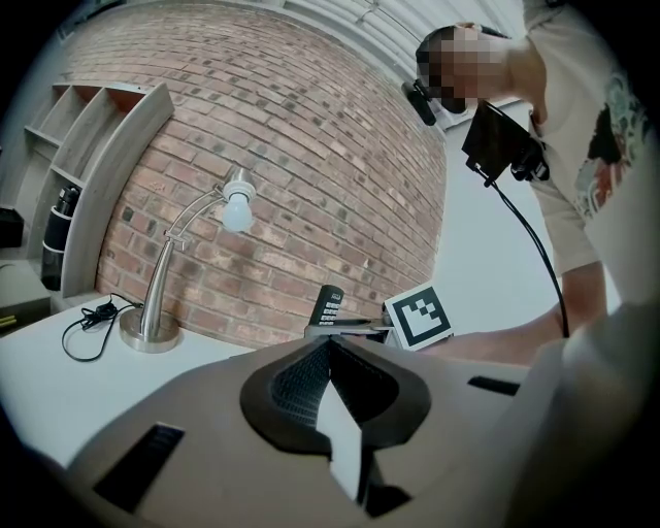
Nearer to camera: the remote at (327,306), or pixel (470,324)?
the remote at (327,306)
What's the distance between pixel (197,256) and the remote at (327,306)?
around 0.376 m
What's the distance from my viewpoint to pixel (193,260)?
around 0.338 m
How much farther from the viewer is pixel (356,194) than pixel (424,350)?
around 0.417 m
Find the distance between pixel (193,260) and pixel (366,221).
around 0.588 m
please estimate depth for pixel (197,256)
around 0.343 m
